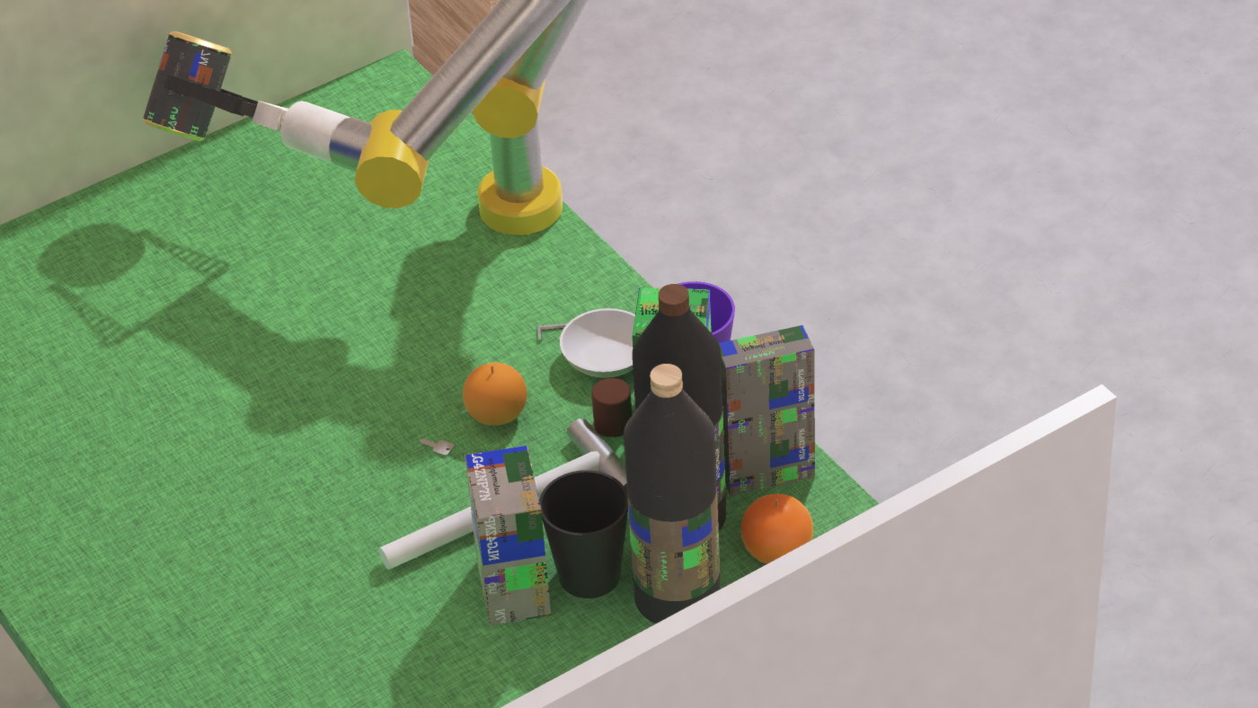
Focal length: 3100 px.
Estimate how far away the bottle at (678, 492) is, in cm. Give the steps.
Real size ≈ 8.6 cm
Opposite edges: (627, 495), (716, 490)
Apparent size = √((716 - 627)² + (495 - 490)²) = 89 px
Depth = focal length · real size / apparent size = 3100 · 8.6 / 89 = 299.6 cm
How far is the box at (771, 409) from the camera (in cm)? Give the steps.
Real size ≈ 9.8 cm
Opposite edges: (724, 412), (814, 408)
Apparent size = √((814 - 724)² + (412 - 408)²) = 90 px
Depth = focal length · real size / apparent size = 3100 · 9.8 / 90 = 337.6 cm
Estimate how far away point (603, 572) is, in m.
3.123
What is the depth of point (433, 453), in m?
3.314
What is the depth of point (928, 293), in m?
4.618
